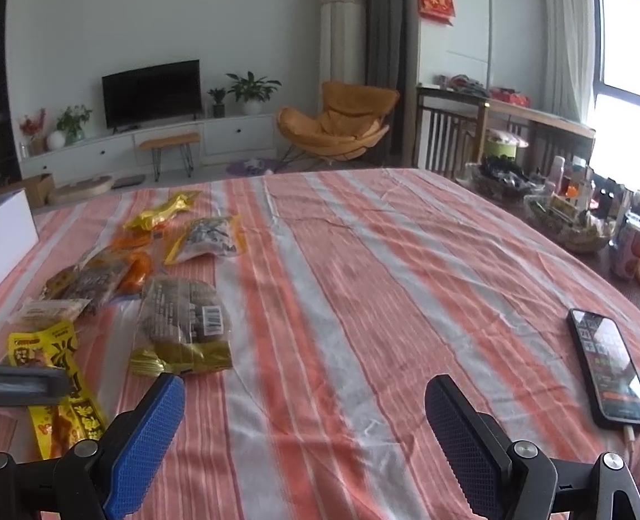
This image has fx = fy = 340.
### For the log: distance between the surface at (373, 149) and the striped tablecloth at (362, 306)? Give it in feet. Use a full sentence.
distance from the surface at (373, 149) to the striped tablecloth at (362, 306) is roughly 8.1 feet

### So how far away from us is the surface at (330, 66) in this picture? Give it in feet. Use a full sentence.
From the viewpoint of this photo, the surface at (330, 66) is 8.5 feet away.

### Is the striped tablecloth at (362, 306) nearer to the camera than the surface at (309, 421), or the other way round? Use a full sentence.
Out of the surface at (309, 421) and the striped tablecloth at (362, 306), closest to the camera is the surface at (309, 421).

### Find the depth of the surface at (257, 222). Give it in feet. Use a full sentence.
Looking through the camera, the surface at (257, 222) is about 1.6 feet away.

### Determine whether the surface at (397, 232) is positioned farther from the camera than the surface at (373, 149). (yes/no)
no

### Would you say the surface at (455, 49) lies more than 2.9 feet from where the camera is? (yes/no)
yes

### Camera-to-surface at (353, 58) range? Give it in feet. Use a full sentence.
From the viewpoint of this photo, the surface at (353, 58) is 8.2 feet away.

